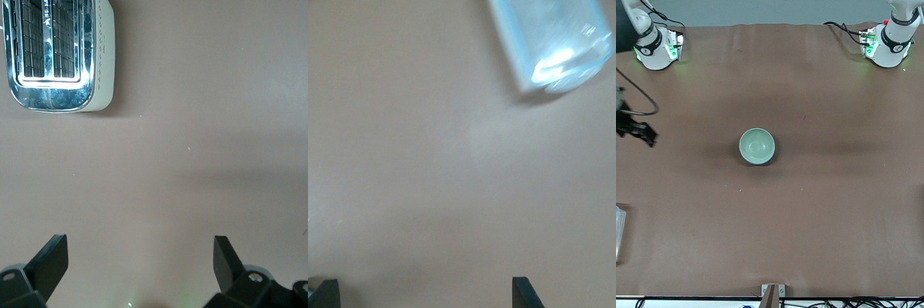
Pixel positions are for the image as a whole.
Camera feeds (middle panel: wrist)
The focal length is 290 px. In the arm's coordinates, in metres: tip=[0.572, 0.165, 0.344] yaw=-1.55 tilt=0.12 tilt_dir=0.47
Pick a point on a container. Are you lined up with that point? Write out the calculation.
Container: pixel (551, 35)
Going straight down, the gripper lands at: (448, 209)
Error right in the image ~ 0.163 m
Error up in the image ~ 0.266 m
Image right, in the arm's axes = (cos(yaw), sin(yaw)) = (cos(-1.55), sin(-1.55)) = (0.021, -1.000)
Image up, in the arm's axes = (-sin(yaw), cos(yaw)) = (1.000, 0.021)
Move = error right * image right + error up * image up = 0.163 * (0.021, -1.000) + 0.266 * (1.000, 0.021) = (0.269, -0.157) m
New position = tip + move = (0.572, 0.165) + (0.269, -0.157) = (0.841, 0.008) m
Length of the move = sqrt(0.269**2 + (-0.157)**2) = 0.311 m
Lined up (within 0.02 m)? 0.311 >= 0.02, so no
